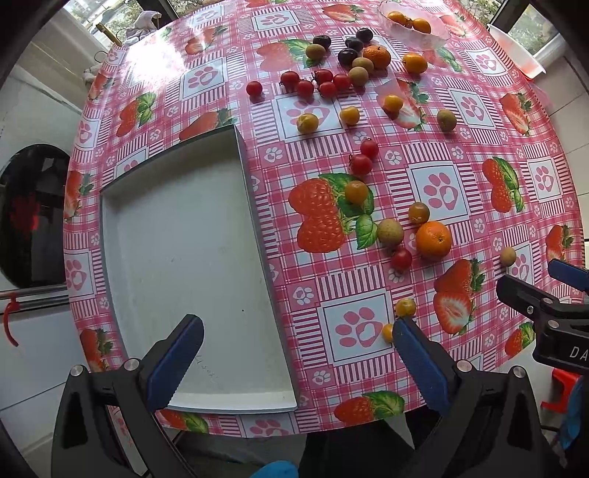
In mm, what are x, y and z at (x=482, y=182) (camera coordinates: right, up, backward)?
(235, 86, -208)

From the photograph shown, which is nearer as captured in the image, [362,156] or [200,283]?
[362,156]

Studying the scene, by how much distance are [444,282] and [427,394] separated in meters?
0.184

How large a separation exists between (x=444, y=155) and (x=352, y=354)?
0.252 meters

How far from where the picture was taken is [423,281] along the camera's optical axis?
21.3cm

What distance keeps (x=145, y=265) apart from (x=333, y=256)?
22.1 cm

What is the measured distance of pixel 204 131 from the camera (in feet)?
0.775

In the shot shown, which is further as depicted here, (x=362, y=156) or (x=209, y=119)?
(x=209, y=119)

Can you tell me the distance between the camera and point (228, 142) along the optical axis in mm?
217

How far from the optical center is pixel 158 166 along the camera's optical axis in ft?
0.724

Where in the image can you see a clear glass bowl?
(434,37)

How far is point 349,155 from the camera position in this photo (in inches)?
8.07

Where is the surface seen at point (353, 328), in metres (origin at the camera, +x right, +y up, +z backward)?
(0.058, -0.079, -0.217)

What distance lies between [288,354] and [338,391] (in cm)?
7.7

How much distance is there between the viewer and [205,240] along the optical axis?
0.227 metres

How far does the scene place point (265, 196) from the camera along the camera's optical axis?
227 millimetres

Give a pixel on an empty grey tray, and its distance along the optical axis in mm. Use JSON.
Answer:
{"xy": [183, 257], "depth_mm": 229}

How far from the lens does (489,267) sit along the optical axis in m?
0.205

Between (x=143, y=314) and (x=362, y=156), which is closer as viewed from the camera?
(x=362, y=156)
